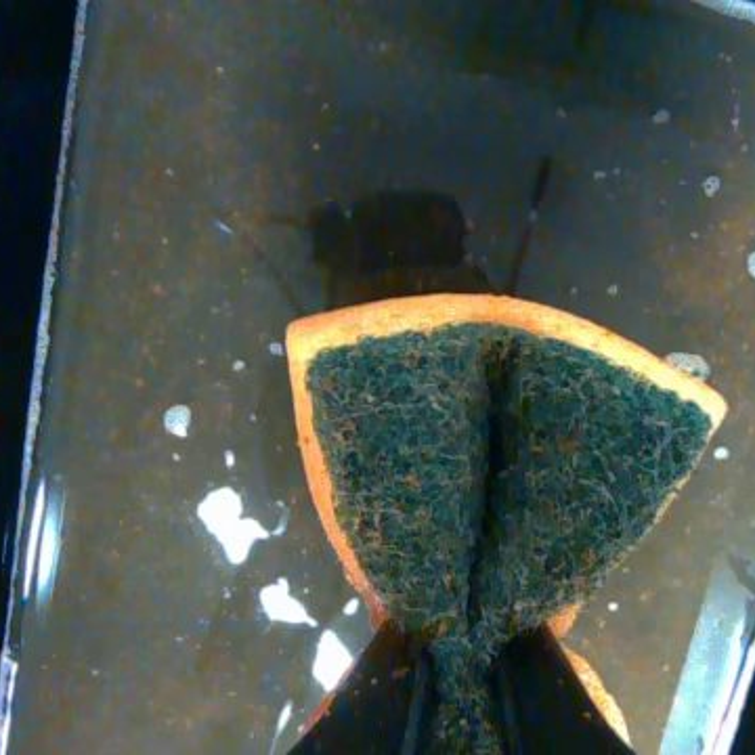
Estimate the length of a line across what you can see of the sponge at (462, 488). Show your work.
Physical size ≈ 4.7 cm
Edges: (291, 369), (599, 583)
Apparent size = √((599 − 291)² + (583 − 369)²) = 375 px
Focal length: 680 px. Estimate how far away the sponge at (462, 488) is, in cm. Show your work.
Depth = focal length × physical size ÷ apparent size = 680 × 4.7 ÷ 375 = 8.5 cm
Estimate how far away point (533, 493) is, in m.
0.08
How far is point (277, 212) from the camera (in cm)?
13.6
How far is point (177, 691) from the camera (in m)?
0.15
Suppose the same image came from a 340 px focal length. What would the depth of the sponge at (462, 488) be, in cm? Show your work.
Depth = focal length × physical size ÷ apparent size = 340 × 4.7 ÷ 375 = 4.3 cm
